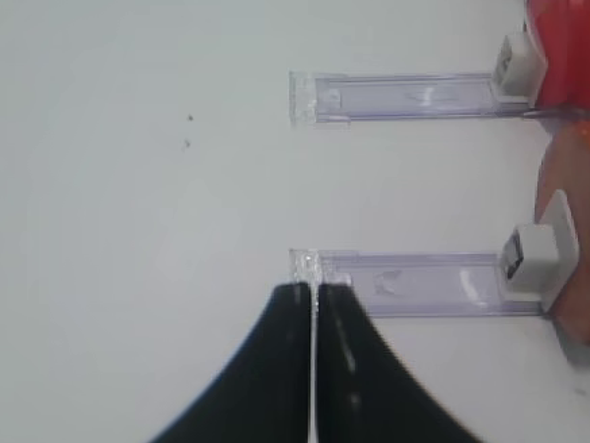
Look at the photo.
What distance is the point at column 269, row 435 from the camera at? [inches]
That's 2.9in.

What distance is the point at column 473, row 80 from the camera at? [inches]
That's 16.2in.

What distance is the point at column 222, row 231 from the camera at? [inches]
That's 14.3in.

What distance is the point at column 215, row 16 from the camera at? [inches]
That's 17.8in.

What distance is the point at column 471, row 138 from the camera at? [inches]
That's 15.3in.

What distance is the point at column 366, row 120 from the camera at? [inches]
That's 15.7in.

